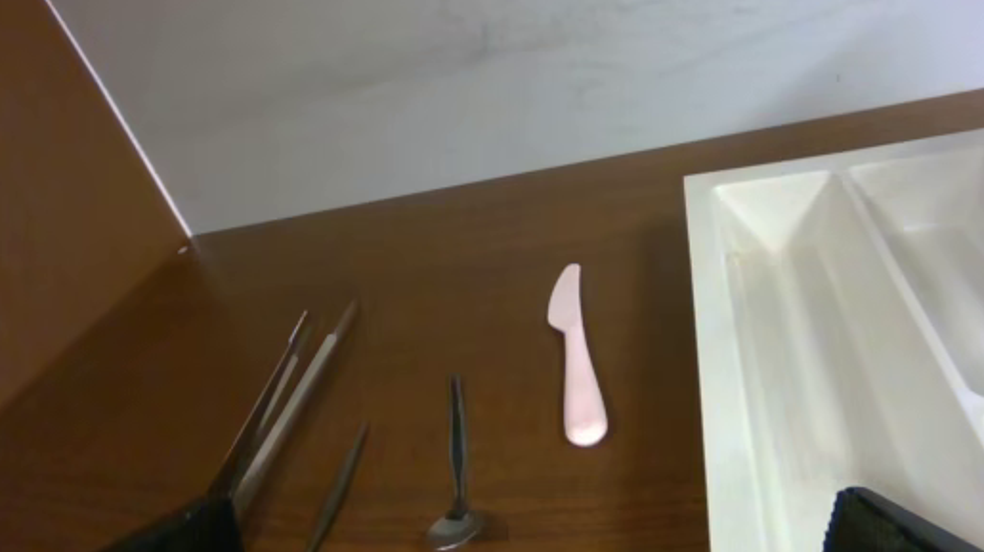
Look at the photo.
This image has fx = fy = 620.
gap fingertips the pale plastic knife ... 22.4 centimetres.
